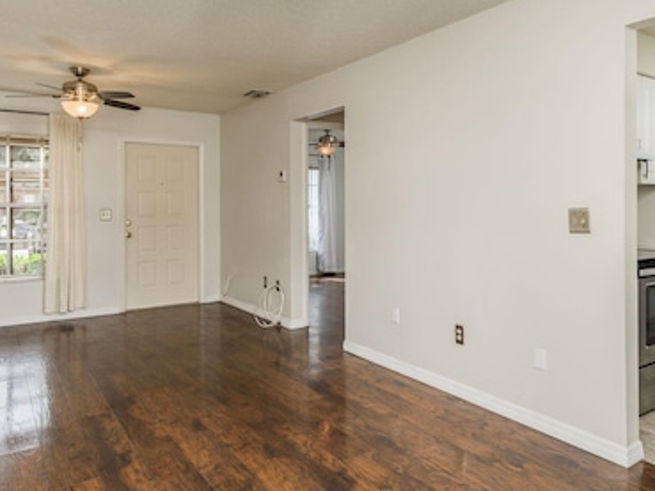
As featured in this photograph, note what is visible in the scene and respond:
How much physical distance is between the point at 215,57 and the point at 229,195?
8.62ft

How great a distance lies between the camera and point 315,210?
30.7 ft

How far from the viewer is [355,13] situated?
3.15 m

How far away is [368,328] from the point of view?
4338 mm

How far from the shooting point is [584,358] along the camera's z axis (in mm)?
2768

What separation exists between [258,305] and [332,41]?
3282 millimetres

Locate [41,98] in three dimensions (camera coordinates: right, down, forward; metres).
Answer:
(-3.08, -1.60, 5.59)

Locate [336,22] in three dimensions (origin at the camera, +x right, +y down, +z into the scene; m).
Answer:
(0.06, -1.47, 3.32)

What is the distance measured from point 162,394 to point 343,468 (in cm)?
156

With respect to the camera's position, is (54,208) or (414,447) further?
(54,208)

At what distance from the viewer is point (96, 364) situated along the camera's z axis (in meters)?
4.29

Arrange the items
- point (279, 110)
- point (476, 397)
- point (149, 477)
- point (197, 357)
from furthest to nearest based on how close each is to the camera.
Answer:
point (279, 110) > point (197, 357) > point (476, 397) > point (149, 477)

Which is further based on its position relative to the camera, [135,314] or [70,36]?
[135,314]

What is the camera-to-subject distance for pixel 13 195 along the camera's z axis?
5.65 metres

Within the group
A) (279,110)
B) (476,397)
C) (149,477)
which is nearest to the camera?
(149,477)

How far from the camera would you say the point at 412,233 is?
3.81 metres

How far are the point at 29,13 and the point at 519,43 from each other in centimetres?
299

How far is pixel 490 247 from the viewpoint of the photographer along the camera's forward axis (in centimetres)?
322

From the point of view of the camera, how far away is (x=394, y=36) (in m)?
3.59

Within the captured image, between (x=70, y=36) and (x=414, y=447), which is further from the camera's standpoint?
(x=70, y=36)

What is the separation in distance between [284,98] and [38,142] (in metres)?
2.78

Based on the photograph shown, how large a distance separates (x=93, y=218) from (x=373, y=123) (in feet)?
12.1

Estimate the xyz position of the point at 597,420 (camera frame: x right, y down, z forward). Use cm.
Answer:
(139, 89, 272)
